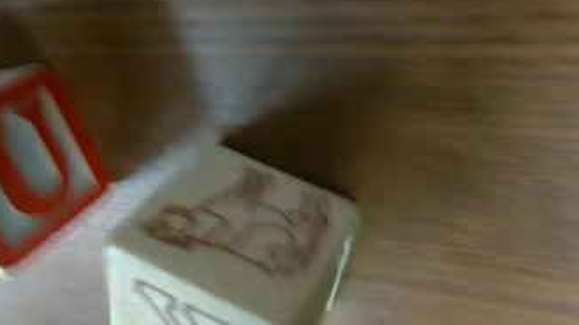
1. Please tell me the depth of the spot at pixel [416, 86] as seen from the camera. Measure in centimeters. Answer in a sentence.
The distance between the lens and the spot at pixel [416, 86] is 8.3cm.
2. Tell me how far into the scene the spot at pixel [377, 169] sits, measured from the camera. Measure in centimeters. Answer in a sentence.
Along the camera's viewing axis, the spot at pixel [377, 169] is 9.3cm out.
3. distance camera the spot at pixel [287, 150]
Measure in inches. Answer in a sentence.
The camera sees the spot at pixel [287, 150] at a depth of 3.9in.
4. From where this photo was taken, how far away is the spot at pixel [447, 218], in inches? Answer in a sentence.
Along the camera's viewing axis, the spot at pixel [447, 218] is 3.6in out.
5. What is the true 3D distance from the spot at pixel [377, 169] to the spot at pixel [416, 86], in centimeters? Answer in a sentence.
The distance of the spot at pixel [377, 169] from the spot at pixel [416, 86] is about 1.7cm.
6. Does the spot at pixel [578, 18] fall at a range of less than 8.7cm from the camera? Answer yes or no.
Yes.
